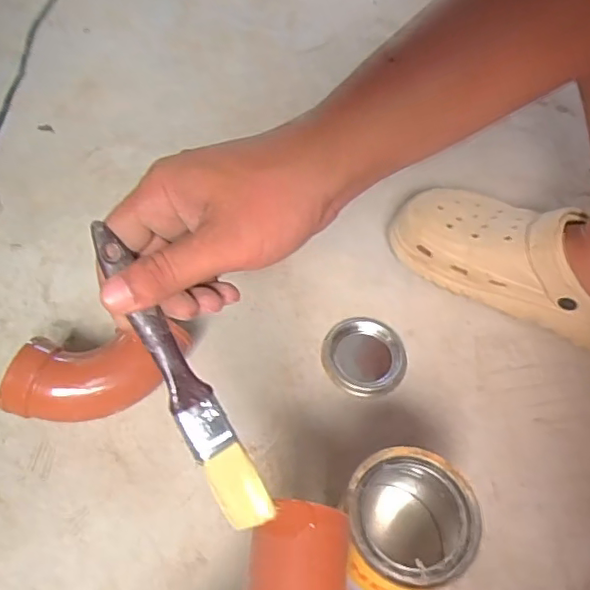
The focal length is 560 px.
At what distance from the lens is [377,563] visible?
1.095ft

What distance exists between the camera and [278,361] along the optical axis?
0.521m

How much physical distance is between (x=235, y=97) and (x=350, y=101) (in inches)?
18.62

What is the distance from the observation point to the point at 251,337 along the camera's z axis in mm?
529

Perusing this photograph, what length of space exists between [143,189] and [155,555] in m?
0.276

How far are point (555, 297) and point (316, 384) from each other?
228 mm

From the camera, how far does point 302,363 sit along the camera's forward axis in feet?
1.718

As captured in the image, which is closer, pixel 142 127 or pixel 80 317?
pixel 80 317

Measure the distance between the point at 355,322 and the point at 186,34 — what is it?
20.45 inches

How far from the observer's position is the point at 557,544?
437 millimetres

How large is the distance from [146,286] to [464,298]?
0.374 m

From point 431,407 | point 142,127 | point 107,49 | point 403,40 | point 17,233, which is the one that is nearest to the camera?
point 403,40

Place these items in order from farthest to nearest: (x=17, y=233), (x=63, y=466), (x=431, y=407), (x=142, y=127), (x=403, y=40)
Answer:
(x=142, y=127) → (x=17, y=233) → (x=431, y=407) → (x=63, y=466) → (x=403, y=40)

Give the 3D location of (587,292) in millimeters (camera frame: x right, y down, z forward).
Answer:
(256, -2, 492)

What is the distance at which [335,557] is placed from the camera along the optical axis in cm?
30.2

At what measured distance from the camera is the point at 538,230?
0.501 m

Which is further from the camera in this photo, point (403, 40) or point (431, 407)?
point (431, 407)

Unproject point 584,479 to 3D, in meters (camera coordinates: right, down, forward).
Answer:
(0.238, 0.152, 0.463)

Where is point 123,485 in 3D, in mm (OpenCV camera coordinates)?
(-134, 148, 439)

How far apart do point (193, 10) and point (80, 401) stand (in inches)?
25.50

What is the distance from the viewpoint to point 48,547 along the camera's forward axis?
0.408 meters

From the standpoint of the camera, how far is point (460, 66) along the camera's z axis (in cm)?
26.0

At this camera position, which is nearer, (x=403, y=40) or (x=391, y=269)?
(x=403, y=40)
